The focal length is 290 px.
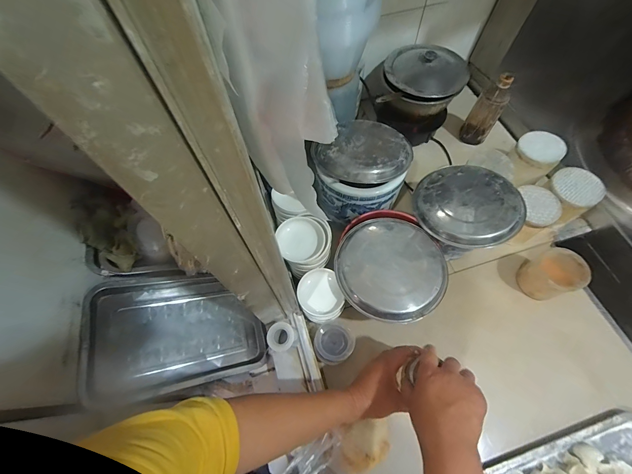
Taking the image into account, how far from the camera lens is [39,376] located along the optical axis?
383 mm

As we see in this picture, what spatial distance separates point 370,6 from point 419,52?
311 millimetres

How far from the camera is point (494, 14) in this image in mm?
789

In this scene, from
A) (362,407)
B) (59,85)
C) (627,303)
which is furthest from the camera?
(627,303)

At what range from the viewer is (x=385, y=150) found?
571mm

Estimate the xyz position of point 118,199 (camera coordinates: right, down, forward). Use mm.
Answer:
(-394, -75, 572)

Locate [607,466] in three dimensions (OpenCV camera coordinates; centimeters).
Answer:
(48.0, 37.8, 47.2)

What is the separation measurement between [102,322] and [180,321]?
12.2 centimetres

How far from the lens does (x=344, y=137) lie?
0.601 m

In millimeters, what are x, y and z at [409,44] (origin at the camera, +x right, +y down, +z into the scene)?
(257, -525, 785)

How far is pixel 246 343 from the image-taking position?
57.8 centimetres

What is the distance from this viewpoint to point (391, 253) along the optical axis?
1.766 ft

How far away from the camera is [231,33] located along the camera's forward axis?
6.17 inches

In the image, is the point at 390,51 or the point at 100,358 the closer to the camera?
the point at 100,358

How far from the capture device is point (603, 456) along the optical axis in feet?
1.575

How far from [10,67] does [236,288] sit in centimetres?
27.9

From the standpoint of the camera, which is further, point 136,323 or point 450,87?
point 450,87

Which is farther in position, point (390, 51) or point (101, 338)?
point (390, 51)

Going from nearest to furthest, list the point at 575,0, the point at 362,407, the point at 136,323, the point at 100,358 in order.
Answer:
1. the point at 362,407
2. the point at 100,358
3. the point at 136,323
4. the point at 575,0

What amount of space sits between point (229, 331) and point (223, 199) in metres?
0.450

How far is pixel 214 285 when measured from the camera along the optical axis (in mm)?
616

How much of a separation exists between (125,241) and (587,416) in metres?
0.884

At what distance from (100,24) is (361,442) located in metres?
0.533
